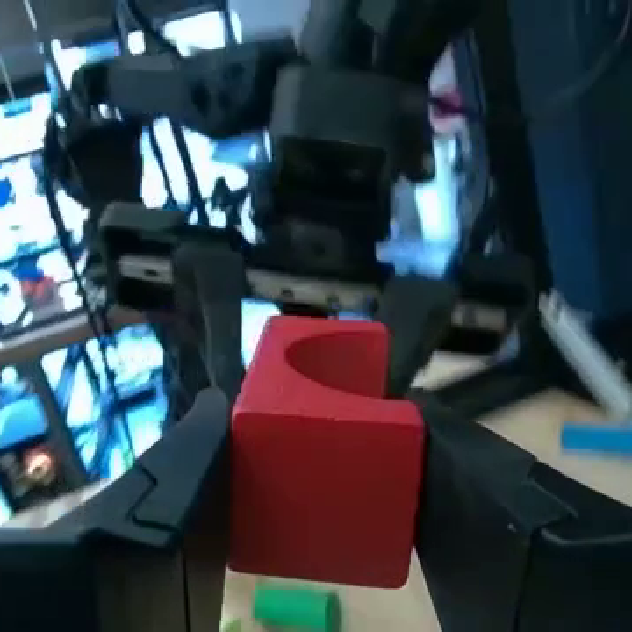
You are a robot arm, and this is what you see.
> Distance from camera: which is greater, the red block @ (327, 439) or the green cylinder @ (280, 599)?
green cylinder
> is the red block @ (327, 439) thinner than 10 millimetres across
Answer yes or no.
No.
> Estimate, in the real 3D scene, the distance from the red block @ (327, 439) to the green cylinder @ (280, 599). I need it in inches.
14.8
